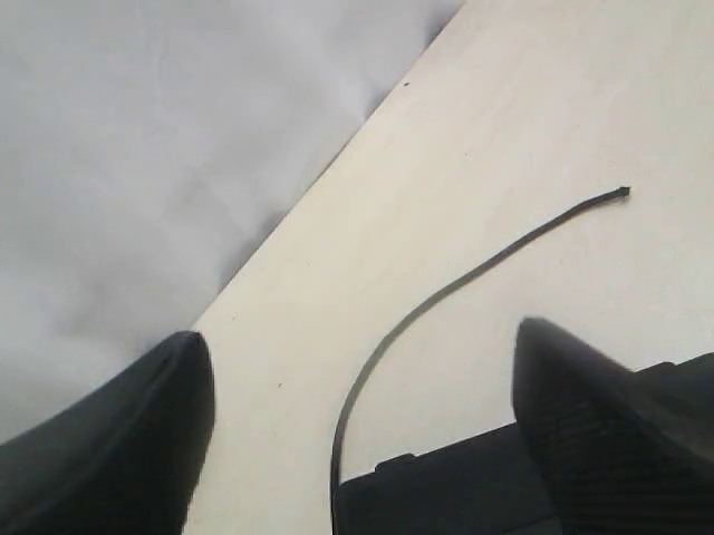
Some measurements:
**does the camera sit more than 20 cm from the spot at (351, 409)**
Yes

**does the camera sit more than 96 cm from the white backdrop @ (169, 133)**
No

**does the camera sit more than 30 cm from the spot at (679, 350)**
Yes

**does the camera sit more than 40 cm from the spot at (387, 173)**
Yes

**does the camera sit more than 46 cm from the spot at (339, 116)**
Yes

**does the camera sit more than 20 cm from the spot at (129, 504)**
No

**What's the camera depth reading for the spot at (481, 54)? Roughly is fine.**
Approximately 74 cm

